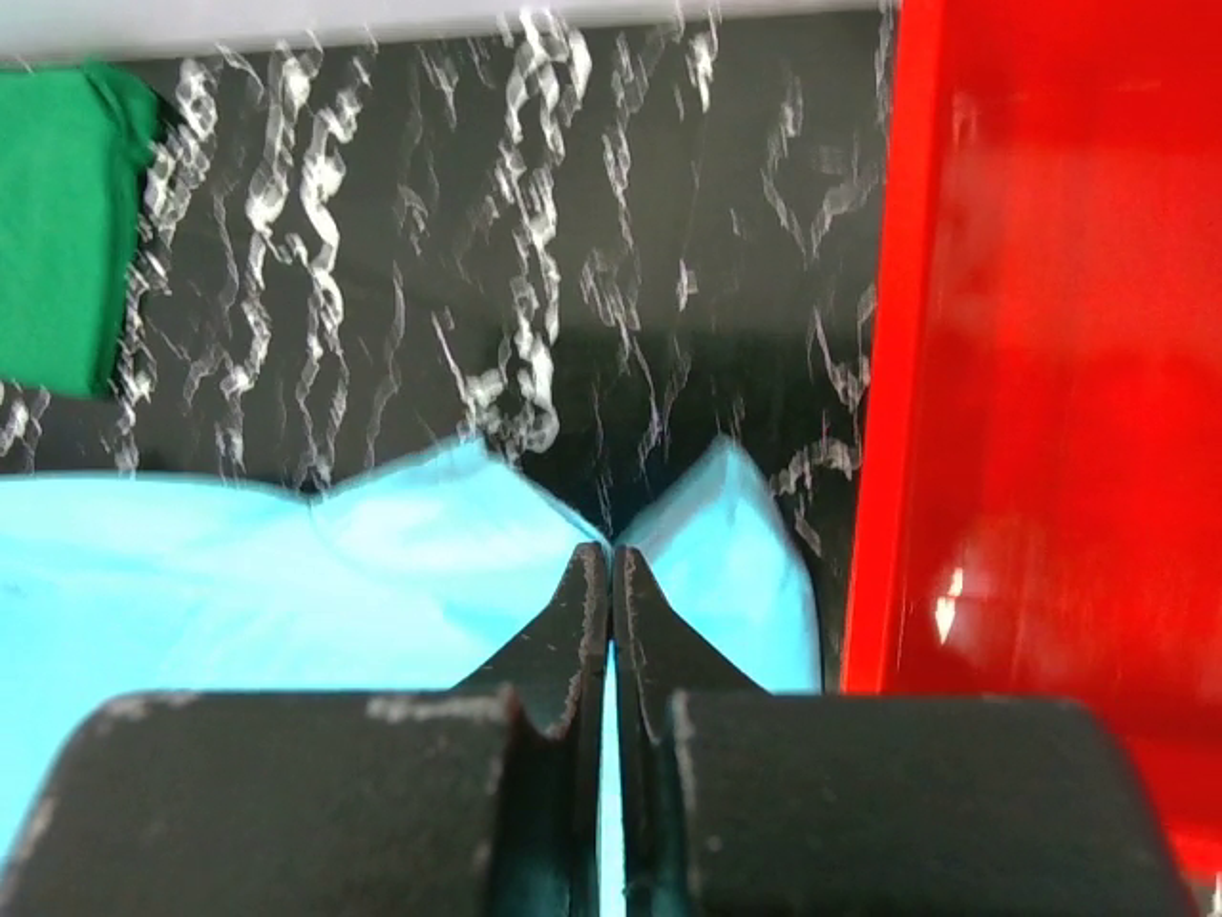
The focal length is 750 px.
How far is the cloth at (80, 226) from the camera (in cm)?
46.0
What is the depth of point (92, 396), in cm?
48.0
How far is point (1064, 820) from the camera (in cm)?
3.1
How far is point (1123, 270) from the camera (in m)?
0.293
